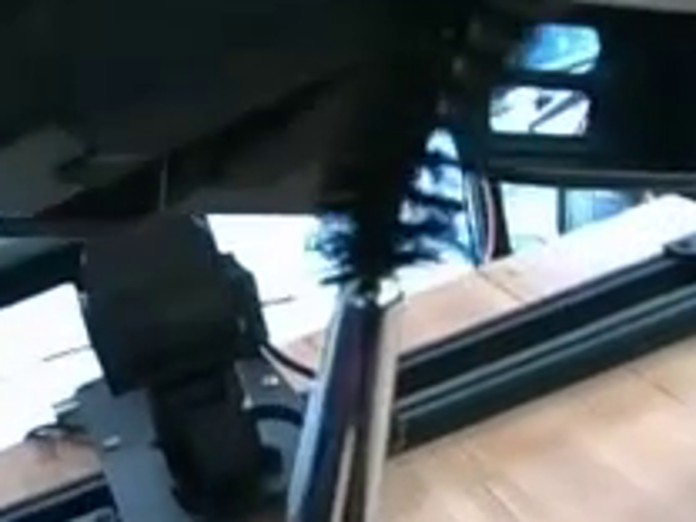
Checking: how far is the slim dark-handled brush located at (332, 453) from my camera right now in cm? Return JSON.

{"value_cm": 8.6}

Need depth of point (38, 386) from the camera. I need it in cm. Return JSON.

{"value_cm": 78.7}

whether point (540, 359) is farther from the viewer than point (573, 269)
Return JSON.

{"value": false}

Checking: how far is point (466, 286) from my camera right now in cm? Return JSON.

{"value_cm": 76.4}

